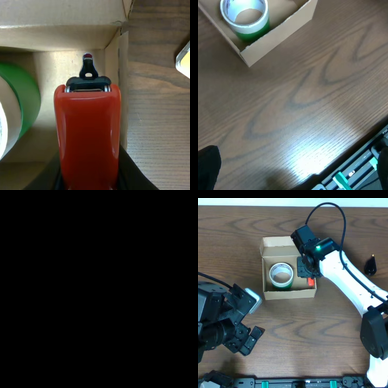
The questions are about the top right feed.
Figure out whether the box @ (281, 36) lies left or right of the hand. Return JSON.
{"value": "left"}

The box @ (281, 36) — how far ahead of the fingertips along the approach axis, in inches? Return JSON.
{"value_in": 12.3}

